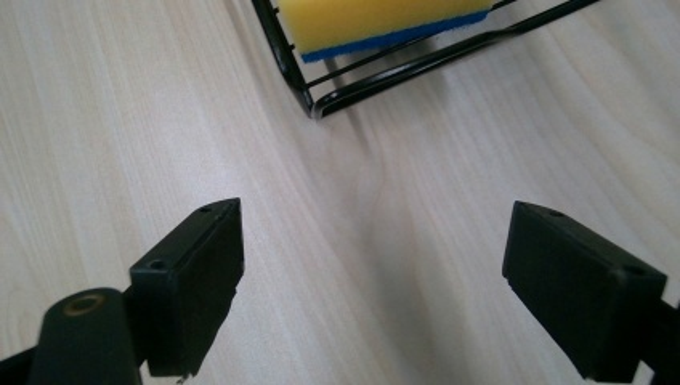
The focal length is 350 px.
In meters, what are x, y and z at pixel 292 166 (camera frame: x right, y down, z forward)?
(-0.022, -0.012, 0.163)

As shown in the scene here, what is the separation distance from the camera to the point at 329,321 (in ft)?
0.493

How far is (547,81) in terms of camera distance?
15.4 cm

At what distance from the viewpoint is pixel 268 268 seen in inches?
6.18

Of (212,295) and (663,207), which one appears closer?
(212,295)

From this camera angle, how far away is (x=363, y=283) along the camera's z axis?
0.151 metres

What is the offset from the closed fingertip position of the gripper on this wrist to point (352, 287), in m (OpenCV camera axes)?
(-0.003, 0.035, 0.039)

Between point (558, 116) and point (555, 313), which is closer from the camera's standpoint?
point (555, 313)

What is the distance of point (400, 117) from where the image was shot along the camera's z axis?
0.160m

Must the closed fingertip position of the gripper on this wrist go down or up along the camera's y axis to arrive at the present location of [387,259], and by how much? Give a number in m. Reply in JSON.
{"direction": "down", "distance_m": 0.022}

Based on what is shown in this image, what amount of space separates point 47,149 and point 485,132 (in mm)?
218

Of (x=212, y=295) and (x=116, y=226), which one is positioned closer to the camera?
(x=212, y=295)

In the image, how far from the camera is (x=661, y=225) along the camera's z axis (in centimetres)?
13.9

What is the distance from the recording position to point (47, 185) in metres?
0.177

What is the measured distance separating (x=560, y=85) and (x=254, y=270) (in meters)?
0.159

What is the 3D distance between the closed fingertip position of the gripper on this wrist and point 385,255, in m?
0.046

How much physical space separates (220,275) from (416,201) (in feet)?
0.321

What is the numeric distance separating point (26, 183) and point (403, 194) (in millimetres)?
191

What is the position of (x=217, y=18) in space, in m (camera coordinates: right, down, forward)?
(-0.063, -0.090, 0.180)

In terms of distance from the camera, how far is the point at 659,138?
14.4cm

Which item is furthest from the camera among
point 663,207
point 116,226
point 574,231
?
point 116,226

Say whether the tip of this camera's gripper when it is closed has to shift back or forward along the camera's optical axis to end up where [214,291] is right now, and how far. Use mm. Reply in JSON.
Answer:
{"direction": "back", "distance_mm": 37}

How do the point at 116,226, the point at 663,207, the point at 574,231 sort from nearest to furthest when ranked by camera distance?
the point at 574,231 → the point at 663,207 → the point at 116,226

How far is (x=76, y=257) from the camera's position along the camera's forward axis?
6.66 inches

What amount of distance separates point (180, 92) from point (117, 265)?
90 millimetres

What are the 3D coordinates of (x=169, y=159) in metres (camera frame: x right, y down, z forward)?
(-0.084, -0.016, 0.171)

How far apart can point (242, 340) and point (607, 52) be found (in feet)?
0.672
